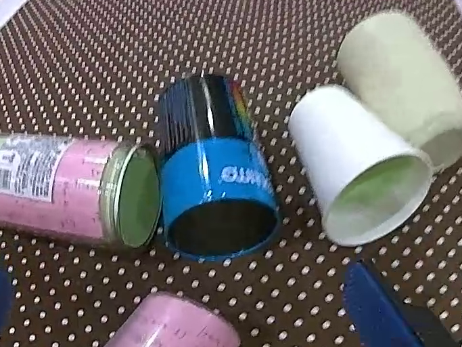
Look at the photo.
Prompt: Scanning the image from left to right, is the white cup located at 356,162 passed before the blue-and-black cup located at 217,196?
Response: No.

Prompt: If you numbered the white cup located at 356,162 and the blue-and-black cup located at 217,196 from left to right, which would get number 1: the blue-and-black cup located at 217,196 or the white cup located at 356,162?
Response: The blue-and-black cup.

